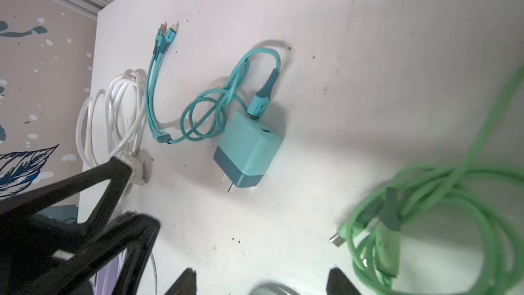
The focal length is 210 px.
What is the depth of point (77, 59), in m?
0.511
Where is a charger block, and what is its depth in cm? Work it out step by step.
Pixel: (250, 143)
Endpoints: (220, 139), (269, 165)
Size in pixels = sqrt((269 - 220)^2 + (165 - 139)^2) = 55 px
Real size ≈ 4.4 cm
Distance from the camera = focal length * real size / size in pixels = 210 * 4.4 / 55 = 16.8 cm
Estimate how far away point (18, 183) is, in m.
0.466
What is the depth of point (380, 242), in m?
0.111
